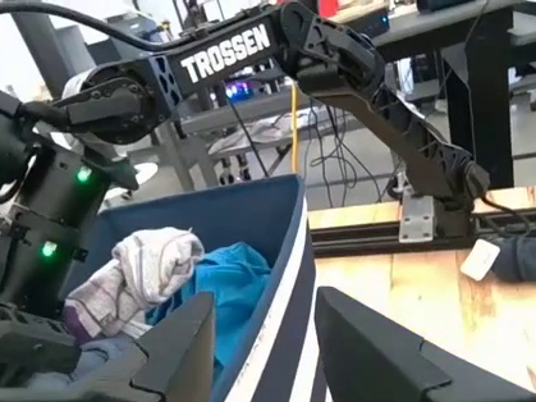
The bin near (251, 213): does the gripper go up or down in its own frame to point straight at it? down
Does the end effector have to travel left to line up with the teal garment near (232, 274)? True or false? true
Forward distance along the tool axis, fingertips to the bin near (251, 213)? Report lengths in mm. 307 millimetres
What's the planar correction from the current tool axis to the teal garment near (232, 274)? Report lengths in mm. 12 millimetres left, then 101 millimetres down
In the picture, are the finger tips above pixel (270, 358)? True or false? true
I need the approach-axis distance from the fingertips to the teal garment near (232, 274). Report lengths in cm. 23.2 centimetres
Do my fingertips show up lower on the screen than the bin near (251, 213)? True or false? true
